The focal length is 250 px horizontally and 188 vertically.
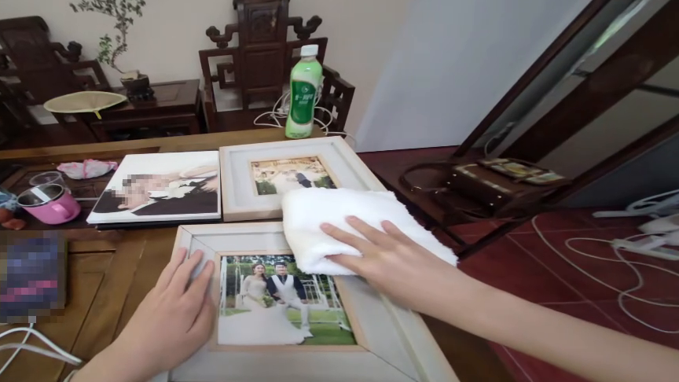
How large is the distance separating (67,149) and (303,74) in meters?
0.654

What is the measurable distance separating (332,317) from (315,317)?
1.7cm

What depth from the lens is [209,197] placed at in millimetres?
365

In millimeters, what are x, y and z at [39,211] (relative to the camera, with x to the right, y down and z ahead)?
(-494, 28, 278)

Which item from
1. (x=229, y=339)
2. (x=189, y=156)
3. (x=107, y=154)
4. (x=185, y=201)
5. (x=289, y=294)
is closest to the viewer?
(x=229, y=339)

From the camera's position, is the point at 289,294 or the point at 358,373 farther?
the point at 289,294

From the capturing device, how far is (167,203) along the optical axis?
1.076ft

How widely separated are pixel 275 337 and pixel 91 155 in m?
0.750

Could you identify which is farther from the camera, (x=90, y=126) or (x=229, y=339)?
(x=90, y=126)

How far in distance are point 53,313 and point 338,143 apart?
610mm

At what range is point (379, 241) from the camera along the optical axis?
30.3cm

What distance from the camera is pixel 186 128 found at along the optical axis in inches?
38.84

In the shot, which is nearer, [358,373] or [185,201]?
[358,373]

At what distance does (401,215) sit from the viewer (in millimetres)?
384

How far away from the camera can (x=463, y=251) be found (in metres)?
1.408

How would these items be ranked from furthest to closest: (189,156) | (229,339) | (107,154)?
1. (107,154)
2. (189,156)
3. (229,339)

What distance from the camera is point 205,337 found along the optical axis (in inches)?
7.14

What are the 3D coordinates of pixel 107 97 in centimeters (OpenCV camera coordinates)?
(-89.7, -53.9, 85.3)

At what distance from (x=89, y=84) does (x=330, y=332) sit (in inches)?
65.88

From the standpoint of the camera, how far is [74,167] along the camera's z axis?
449mm

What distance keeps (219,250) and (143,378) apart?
187 millimetres

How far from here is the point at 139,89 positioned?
0.917m

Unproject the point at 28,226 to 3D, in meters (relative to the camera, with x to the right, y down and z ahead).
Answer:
(-0.589, 0.073, 0.305)
